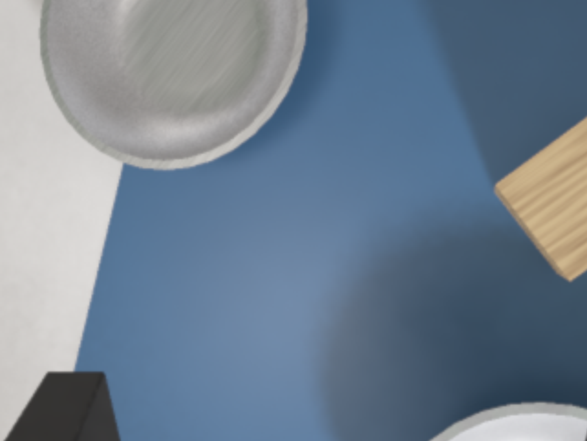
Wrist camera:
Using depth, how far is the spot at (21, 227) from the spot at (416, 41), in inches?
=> Just about 6.4 in.
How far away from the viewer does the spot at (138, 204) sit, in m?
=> The spot at (138, 204) sits about 0.253 m away.
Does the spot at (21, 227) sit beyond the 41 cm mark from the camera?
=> No.
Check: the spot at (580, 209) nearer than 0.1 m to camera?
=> No.
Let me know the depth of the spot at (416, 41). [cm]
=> Approximately 22.5 cm.
